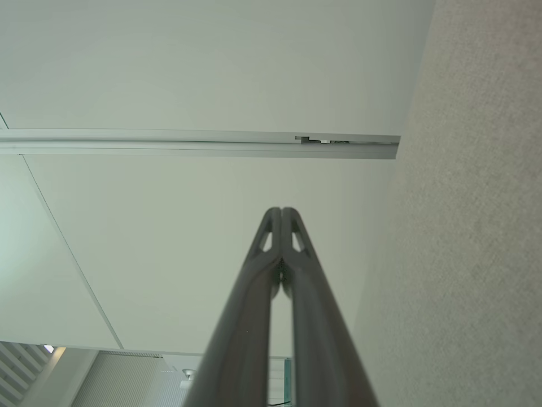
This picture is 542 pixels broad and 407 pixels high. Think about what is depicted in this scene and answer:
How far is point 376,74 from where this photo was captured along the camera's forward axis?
0.586m

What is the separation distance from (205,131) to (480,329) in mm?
667

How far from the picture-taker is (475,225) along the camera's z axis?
19.8 cm

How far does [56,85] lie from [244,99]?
0.467 m

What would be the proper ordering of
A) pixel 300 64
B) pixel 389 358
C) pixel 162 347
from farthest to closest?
pixel 162 347 → pixel 300 64 → pixel 389 358

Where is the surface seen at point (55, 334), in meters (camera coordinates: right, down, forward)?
(-0.970, 0.589, 1.265)

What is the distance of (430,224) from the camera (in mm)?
266

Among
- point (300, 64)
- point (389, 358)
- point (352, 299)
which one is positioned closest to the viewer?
point (389, 358)

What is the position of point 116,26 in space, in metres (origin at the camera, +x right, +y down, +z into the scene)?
(-0.334, -0.383, 0.599)

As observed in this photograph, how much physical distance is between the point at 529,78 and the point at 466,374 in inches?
8.36

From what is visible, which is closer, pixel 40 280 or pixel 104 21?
pixel 104 21

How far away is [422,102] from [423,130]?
41mm

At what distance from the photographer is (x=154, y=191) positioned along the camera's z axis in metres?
0.820

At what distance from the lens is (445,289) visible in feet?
0.774

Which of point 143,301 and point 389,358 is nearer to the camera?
point 389,358

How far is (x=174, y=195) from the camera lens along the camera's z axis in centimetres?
82.0

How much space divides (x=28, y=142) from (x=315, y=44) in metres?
0.809

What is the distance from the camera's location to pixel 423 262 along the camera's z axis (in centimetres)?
27.8

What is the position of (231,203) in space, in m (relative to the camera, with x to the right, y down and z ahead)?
(-0.115, 0.000, 0.815)

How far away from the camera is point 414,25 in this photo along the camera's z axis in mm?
526

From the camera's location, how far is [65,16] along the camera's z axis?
599mm

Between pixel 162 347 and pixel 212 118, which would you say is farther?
pixel 162 347

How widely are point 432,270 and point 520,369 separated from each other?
11.0 cm
